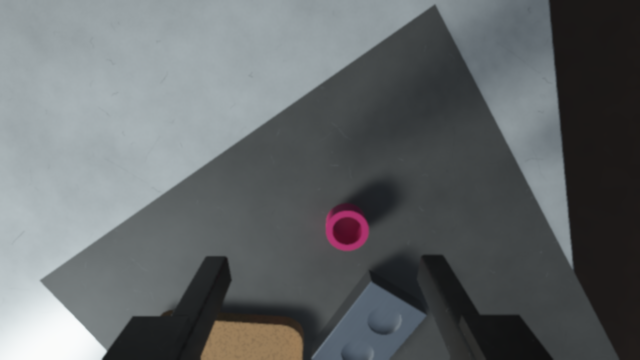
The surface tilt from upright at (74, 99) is 90 deg.
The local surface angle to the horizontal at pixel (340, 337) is 0 deg.
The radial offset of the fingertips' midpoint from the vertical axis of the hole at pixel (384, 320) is 82 mm.
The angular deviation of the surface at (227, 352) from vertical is 90 deg.
